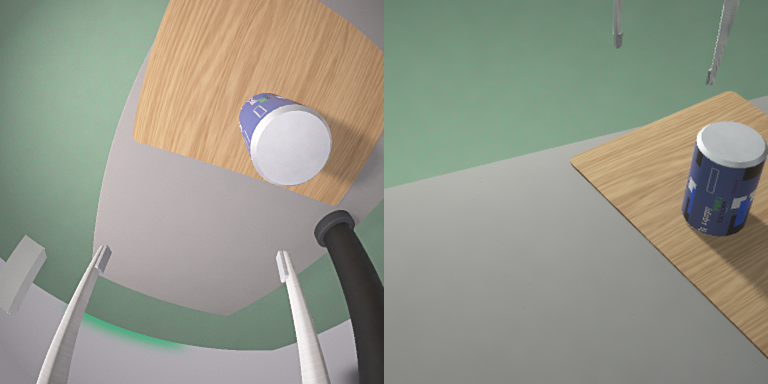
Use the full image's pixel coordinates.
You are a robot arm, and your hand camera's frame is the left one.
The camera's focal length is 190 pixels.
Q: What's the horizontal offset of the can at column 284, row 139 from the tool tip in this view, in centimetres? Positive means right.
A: +6.7
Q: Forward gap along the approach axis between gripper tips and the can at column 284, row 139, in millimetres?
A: 77
